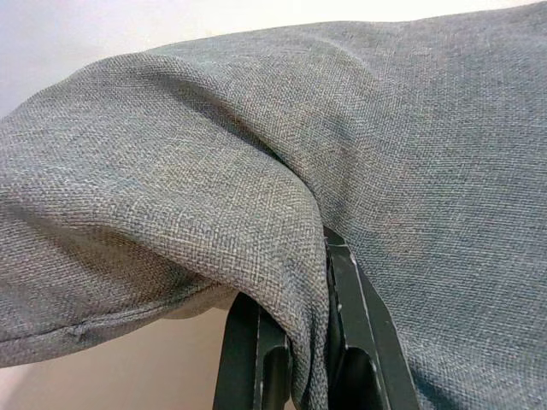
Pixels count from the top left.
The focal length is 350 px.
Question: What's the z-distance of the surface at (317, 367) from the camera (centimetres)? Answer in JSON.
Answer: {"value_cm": 6.9}

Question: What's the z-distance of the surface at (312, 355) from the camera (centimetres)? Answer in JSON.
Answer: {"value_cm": 7.0}

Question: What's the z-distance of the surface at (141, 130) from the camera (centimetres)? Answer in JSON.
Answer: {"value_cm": 9.6}

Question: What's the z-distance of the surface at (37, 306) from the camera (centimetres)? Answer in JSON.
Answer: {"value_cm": 8.7}

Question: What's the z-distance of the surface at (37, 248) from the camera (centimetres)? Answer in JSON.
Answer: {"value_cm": 8.1}

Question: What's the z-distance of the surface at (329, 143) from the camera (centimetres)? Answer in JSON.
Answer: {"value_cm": 10.2}

